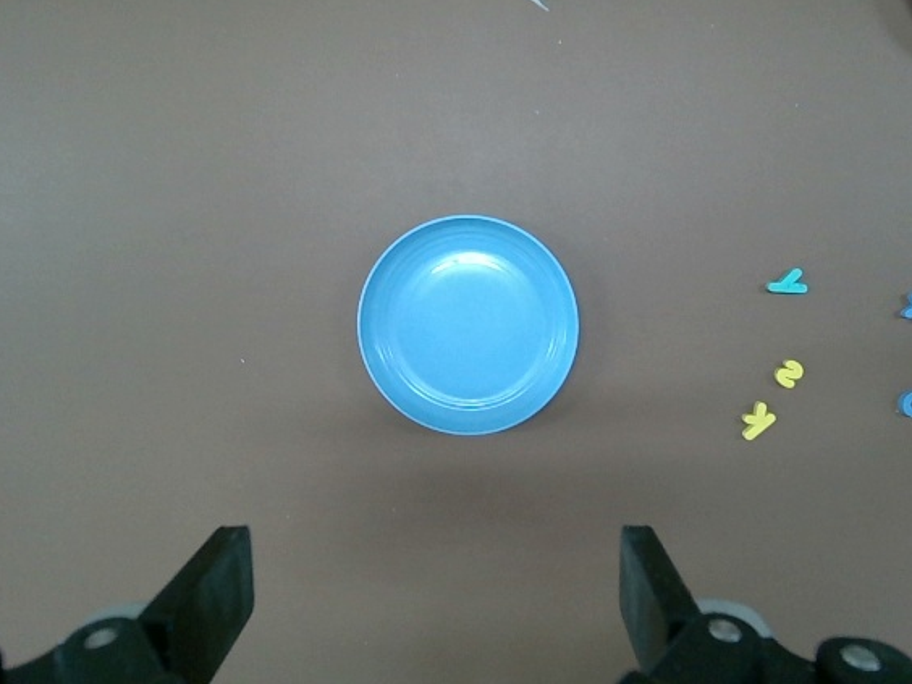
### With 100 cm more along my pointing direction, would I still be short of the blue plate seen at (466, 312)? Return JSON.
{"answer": false}

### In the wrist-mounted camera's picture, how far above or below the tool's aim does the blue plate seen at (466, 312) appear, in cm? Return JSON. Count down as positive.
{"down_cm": -1.7}

